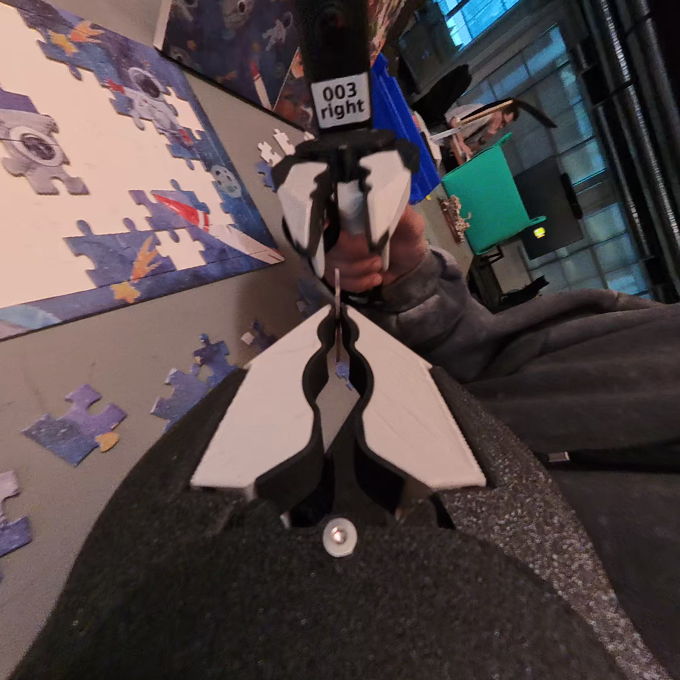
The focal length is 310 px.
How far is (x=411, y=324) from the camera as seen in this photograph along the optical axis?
0.356 m

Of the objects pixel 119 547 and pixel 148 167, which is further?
pixel 148 167

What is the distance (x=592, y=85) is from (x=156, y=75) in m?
6.940

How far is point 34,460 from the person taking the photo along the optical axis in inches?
5.58

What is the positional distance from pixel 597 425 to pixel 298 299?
0.293 metres

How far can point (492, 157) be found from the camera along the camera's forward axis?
4.337ft

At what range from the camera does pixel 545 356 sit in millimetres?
345

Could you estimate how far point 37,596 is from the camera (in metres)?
0.130

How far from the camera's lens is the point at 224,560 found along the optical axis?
4.9 centimetres

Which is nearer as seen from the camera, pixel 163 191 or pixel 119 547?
pixel 119 547

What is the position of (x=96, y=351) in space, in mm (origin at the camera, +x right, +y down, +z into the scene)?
(-136, 6, 174)

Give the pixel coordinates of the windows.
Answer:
(576, 114)

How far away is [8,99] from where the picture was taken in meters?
0.180

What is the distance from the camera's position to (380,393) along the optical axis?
86 millimetres

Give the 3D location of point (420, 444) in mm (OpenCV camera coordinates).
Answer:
(19, 24, 72)

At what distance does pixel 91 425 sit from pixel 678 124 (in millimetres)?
5901

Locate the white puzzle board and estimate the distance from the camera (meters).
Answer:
(56, 193), 0.183 meters

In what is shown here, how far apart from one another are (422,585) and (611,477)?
0.264 m

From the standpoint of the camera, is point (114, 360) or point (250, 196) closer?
point (114, 360)
